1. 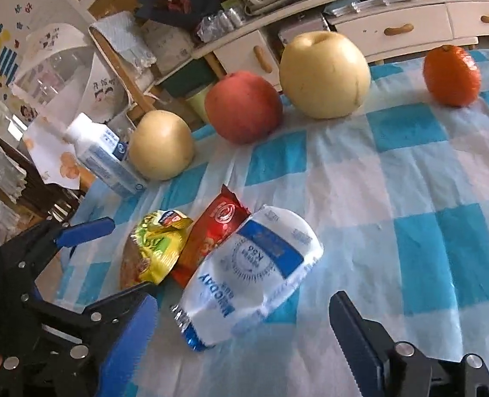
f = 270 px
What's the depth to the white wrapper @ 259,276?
Looking through the camera, the white wrapper @ 259,276 is about 13.2 cm away.

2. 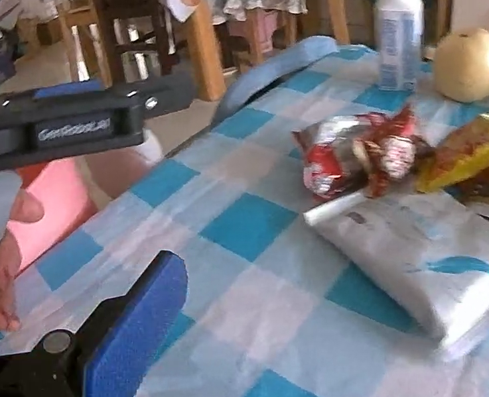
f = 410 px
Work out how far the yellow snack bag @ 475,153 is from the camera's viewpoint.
Measured from the camera, the yellow snack bag @ 475,153 is 24.5 cm away.

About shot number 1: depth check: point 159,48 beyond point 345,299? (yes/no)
Yes

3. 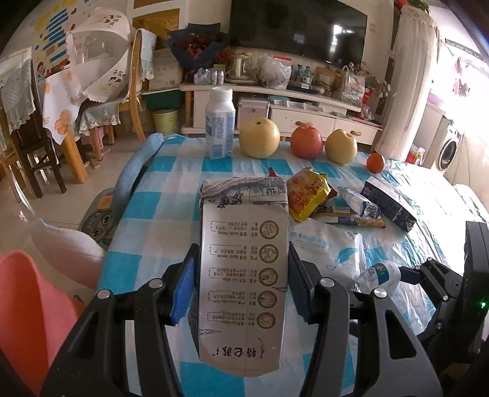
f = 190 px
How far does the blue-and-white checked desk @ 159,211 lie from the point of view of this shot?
From the lens, the blue-and-white checked desk @ 159,211 is about 24.4 cm away.

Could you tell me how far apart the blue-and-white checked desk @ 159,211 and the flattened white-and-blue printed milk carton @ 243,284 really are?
The 3D distance between the blue-and-white checked desk @ 159,211 and the flattened white-and-blue printed milk carton @ 243,284 comes to 18.8 cm.

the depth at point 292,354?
Relative to the camera, point 292,354 sits at a depth of 12.5 cm.

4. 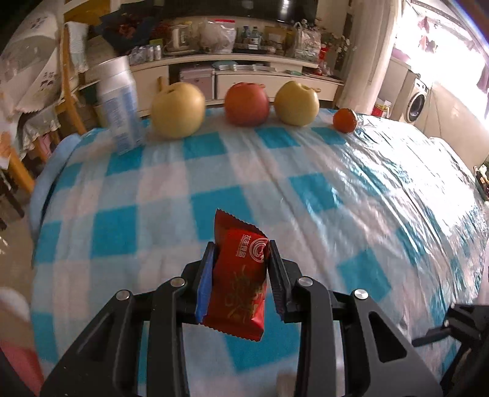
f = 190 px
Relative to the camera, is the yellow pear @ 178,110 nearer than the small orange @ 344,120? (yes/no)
Yes

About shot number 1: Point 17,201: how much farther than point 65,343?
The depth of point 17,201 exceeds that of point 65,343 by 104.3 cm.

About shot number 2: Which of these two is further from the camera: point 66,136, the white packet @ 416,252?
Between point 66,136 and the white packet @ 416,252, the more distant from the lens is the white packet @ 416,252.

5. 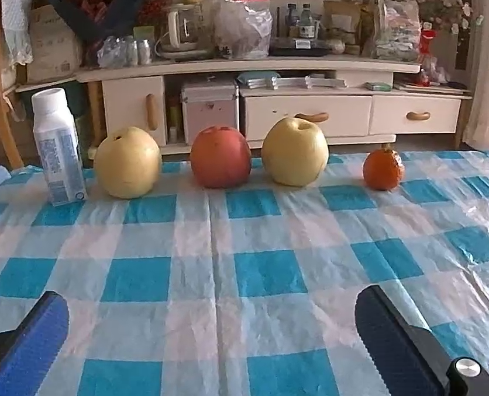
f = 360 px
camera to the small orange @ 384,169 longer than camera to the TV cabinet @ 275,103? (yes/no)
No

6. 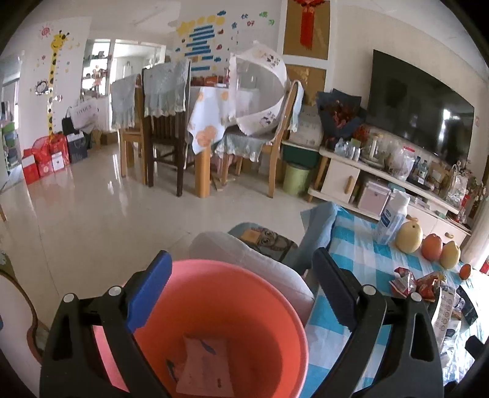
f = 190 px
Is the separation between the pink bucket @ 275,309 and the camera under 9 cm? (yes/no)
No

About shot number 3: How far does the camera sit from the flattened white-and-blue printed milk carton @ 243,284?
The depth of the flattened white-and-blue printed milk carton @ 243,284 is 9.9 cm.

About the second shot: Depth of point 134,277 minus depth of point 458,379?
With point 458,379 set to zero depth, point 134,277 sits at 10.9 cm.

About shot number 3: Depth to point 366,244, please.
The distance between the lens and point 366,244 is 22.5 cm.

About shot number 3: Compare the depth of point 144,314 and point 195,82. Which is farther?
Out of point 144,314 and point 195,82, the one further from the camera is point 195,82.

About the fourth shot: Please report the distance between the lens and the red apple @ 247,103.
The red apple @ 247,103 is at a depth of 24.9 cm.

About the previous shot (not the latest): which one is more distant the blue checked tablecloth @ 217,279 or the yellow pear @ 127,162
From the camera's viewpoint, the farther of the blue checked tablecloth @ 217,279 and the yellow pear @ 127,162 is the yellow pear.

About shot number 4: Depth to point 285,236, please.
From the lens, point 285,236 is about 16.4 cm away.

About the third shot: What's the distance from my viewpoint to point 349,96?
In camera coordinates, point 349,96 has a depth of 119.1 cm.

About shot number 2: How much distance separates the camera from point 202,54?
The depth of point 202,54 is 142.7 cm.

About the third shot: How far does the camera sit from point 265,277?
The z-distance from the camera to point 265,277 is 10.0 cm.

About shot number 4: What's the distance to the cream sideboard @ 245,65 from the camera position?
Judging by eye, the cream sideboard @ 245,65 is 105.4 cm from the camera.

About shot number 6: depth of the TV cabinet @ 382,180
From where the picture was taken, the TV cabinet @ 382,180 is about 114.6 cm away.

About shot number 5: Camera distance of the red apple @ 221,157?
Seen from the camera, the red apple @ 221,157 lies at a depth of 40.1 cm.

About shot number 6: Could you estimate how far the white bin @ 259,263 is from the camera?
The range from the camera to the white bin @ 259,263 is 27.4 cm.

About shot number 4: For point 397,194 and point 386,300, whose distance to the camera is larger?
Ranking point 397,194 and point 386,300 by depth, the farther comes out as point 397,194.

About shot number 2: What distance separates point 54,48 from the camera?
Point 54,48 lies at roughly 307.6 cm from the camera.

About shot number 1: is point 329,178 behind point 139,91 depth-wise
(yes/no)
No

